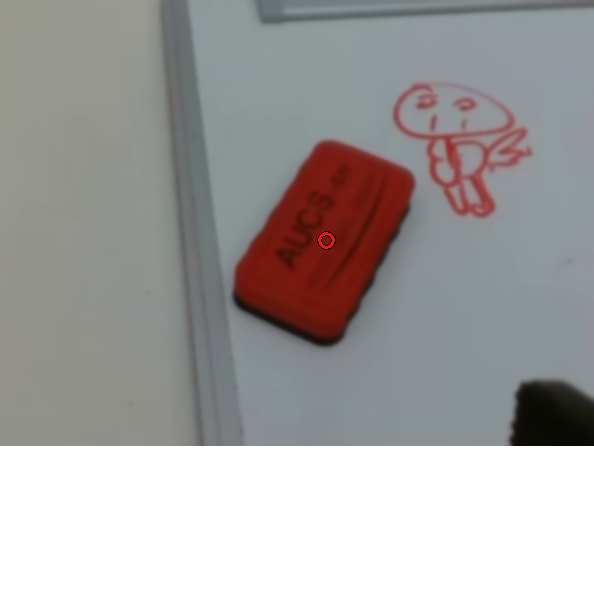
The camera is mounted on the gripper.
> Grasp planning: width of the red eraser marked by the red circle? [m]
The physical width of the red eraser marked by the red circle comes out to 0.058 m.
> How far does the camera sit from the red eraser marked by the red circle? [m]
Relative to the camera, the red eraser marked by the red circle sits at a depth of 0.430 m.
